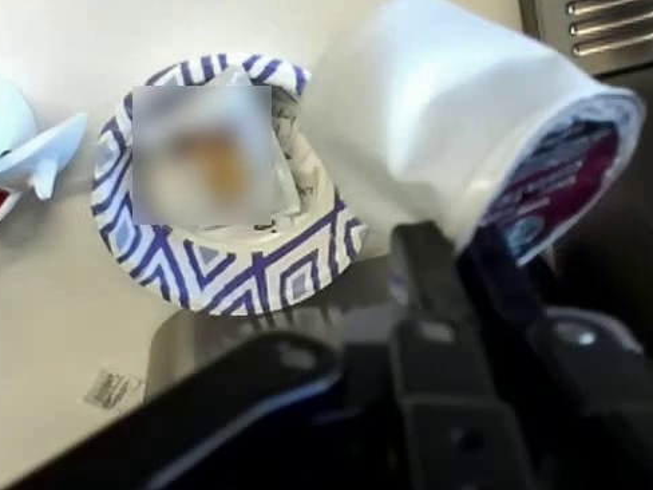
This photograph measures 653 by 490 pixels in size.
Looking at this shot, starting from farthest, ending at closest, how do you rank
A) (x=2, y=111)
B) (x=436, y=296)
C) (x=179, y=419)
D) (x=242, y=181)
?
(x=242, y=181)
(x=2, y=111)
(x=436, y=296)
(x=179, y=419)

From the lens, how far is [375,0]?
1.659 feet

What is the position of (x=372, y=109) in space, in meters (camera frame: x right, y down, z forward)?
(0.008, -0.024, 0.172)

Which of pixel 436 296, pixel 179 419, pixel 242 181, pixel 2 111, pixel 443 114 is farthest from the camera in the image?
pixel 242 181

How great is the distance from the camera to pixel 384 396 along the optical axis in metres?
0.123

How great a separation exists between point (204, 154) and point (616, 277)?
21.8 centimetres

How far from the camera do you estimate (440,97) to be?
0.168 m

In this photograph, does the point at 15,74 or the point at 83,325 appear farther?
the point at 83,325

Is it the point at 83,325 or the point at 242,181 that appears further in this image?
the point at 83,325

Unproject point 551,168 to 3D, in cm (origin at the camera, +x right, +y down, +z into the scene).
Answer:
(3.9, -1.3, 17.2)

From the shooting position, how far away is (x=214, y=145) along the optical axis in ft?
1.641

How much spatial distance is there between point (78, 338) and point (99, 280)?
0.146 ft

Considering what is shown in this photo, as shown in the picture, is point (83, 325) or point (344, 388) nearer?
point (344, 388)

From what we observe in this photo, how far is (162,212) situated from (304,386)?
1.464 ft

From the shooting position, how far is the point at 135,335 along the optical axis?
0.599 metres

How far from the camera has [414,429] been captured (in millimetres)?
102

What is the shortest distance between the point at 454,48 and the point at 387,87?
0.014 metres

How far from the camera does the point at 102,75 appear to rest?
513 mm

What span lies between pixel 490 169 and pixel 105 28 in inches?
15.13

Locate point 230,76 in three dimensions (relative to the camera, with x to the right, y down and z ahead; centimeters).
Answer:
(-4.8, -8.3, 48.0)

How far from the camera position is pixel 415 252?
0.159 m

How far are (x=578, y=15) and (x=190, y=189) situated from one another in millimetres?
220

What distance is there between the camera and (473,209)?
0.516 ft
